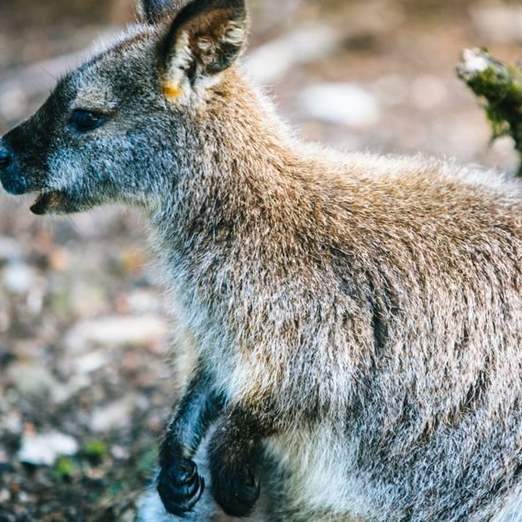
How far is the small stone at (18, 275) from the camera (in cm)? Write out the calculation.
Opposite edges: (2, 277), (35, 277)
True size ≈ 21.2 cm
Apparent size = 35 - 2 = 33 px
Focal length ≈ 940 px
Distance from the camera = focal length × true size / apparent size = 940 × 21.2 / 33 = 603.9 cm
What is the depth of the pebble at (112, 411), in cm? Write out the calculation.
Opposite edges: (89, 426), (134, 407)
True size ≈ 26.7 cm
Apparent size = √((134 - 89)² + (426 - 407)²) = 49 px
Distance from the camera = focal length × true size / apparent size = 940 × 26.7 / 49 = 512.2 cm
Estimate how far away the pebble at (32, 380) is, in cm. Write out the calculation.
Opposite edges: (10, 380), (55, 380)
True size ≈ 25.3 cm
Apparent size = 55 - 10 = 45 px
Distance from the camera = focal length × true size / apparent size = 940 × 25.3 / 45 = 528.5 cm
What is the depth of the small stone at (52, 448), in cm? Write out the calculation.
Opposite edges: (17, 452), (78, 446)
True size ≈ 31.3 cm
Apparent size = √((78 - 17)² + (452 - 446)²) = 61 px
Distance from the camera = focal length × true size / apparent size = 940 × 31.3 / 61 = 482.3 cm
